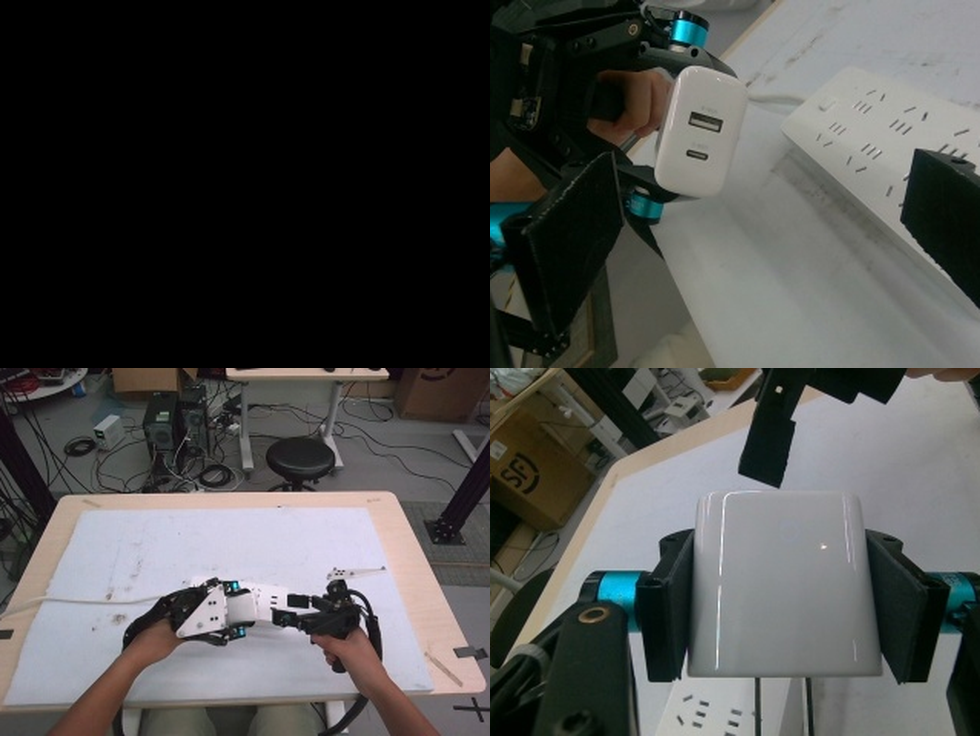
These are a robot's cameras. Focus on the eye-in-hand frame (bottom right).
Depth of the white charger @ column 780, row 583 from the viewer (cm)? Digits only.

7.6

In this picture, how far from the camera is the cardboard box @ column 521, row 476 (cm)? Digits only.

224.7

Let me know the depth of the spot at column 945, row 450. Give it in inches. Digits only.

10.5

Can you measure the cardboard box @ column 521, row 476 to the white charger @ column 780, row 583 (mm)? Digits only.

2647

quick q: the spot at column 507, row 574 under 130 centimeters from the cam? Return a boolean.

False

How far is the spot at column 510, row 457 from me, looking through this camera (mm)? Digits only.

2203

